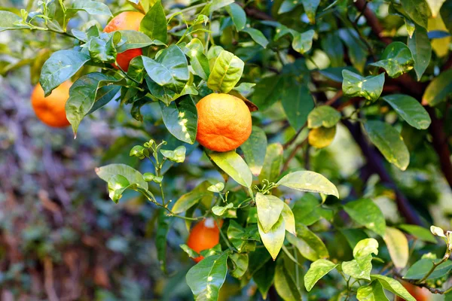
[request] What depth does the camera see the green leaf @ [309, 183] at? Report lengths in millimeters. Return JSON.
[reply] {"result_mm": 778}
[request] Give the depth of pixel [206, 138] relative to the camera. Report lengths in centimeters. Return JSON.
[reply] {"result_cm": 78.2}
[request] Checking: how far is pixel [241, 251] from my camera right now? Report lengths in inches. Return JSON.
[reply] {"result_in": 31.6}
